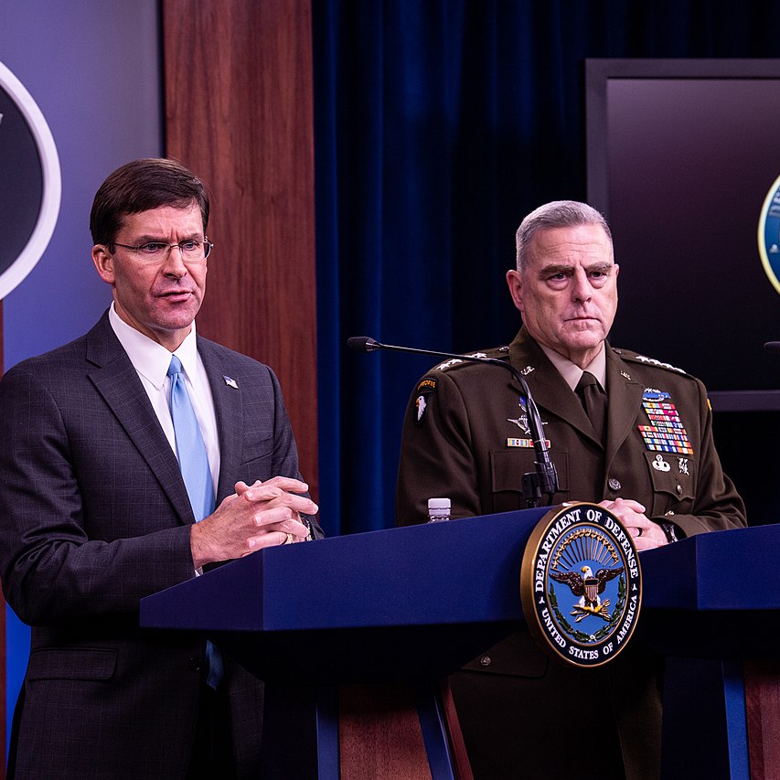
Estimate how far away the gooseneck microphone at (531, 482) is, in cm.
425.5
